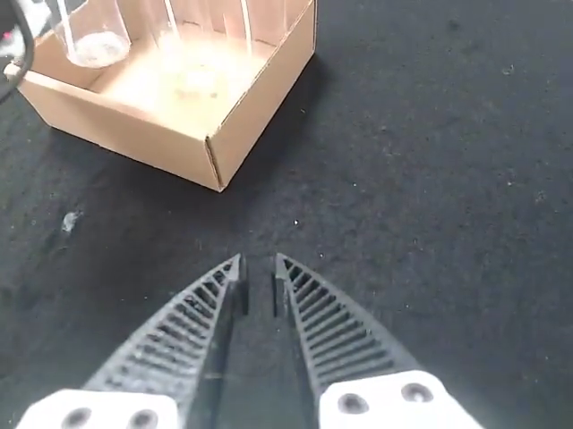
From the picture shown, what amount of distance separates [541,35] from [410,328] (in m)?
0.26

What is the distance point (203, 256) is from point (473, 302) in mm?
148

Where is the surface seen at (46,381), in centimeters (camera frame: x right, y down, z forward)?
(-11.9, 8.7, 20.5)

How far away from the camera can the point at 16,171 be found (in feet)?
0.92

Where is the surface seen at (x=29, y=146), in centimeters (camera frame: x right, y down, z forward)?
(-17.9, -4.6, 29.1)

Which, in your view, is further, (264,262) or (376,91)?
(376,91)

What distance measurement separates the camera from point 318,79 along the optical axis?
0.31 metres

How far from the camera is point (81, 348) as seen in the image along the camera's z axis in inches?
8.37

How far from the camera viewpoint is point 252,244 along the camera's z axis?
0.24 metres

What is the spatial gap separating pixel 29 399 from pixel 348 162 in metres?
0.22

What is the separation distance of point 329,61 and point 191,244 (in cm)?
18.2

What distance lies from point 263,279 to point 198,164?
3.10 inches

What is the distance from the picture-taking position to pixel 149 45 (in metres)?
0.34

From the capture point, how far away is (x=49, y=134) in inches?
11.70

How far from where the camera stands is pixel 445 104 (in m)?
0.28

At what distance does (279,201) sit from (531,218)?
146mm

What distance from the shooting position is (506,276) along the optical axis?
0.22 meters

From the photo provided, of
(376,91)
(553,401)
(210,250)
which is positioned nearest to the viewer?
(553,401)

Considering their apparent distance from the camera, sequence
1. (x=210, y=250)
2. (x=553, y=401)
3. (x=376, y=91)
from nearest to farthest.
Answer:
(x=553, y=401)
(x=210, y=250)
(x=376, y=91)

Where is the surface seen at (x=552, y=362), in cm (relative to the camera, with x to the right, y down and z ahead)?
(13.0, 7.3, 19.3)

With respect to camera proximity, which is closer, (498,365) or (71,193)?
(498,365)

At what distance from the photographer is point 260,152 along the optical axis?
0.900ft

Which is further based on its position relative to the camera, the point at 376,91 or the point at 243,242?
the point at 376,91
